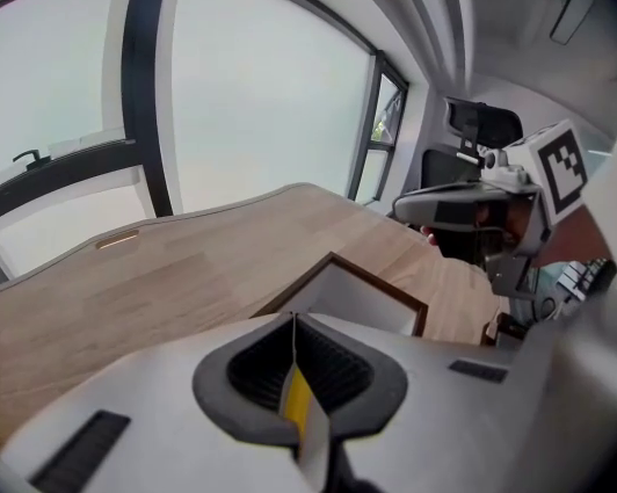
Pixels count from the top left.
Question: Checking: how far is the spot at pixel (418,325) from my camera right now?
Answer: around 148 mm

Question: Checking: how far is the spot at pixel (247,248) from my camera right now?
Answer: around 338 mm

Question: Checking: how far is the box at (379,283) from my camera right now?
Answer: around 186 mm

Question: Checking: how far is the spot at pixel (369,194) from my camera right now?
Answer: around 2269 mm

